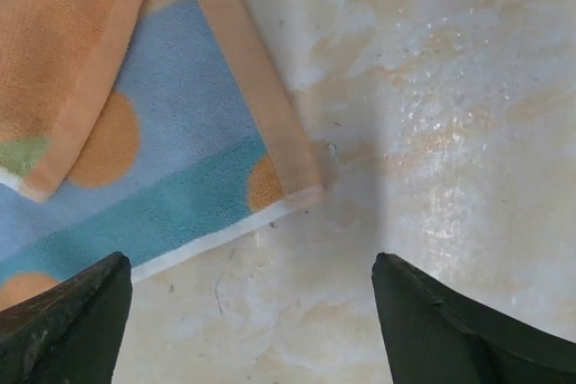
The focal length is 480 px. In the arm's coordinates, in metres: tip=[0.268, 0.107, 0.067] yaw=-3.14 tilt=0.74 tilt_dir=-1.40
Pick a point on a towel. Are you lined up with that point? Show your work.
Towel: pixel (46, 118)
Spot straight below the gripper: (278, 225)
Gap right in the picture ≈ -0.095 m
Gap up in the picture ≈ 0.044 m
Picture right, in the arm's axes = (cos(yaw), sin(yaw)) = (cos(-3.14), sin(-3.14)) = (-1.000, -0.002)
Picture up, in the arm's axes = (-sin(yaw), cos(yaw)) = (0.002, -1.000)
Move = gap right × picture right + gap up × picture up = -0.095 × (-1.000, -0.002) + 0.044 × (0.002, -1.000) = (0.095, -0.044) m
Target = tip + move = (0.268, 0.107) + (0.095, -0.044) = (0.363, 0.063) m
Length of the move = √(0.095² + (-0.044)²) = 0.105 m
Lined up (within 0.02 m)? 0.105 ≥ 0.02, so no
